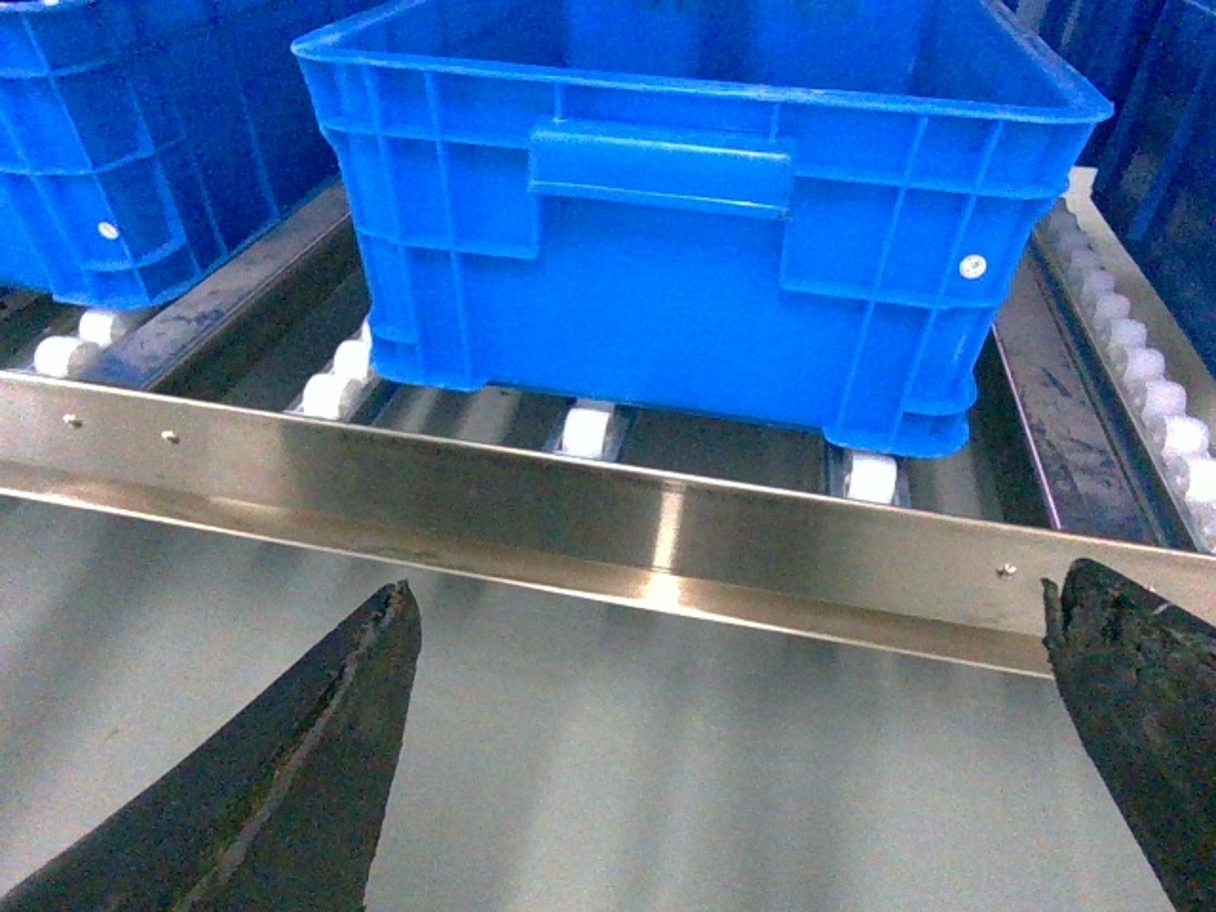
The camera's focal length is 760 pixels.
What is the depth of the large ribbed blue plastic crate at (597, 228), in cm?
32.3
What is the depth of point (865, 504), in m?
0.36
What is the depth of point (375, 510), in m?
0.40
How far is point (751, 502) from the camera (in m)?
0.37
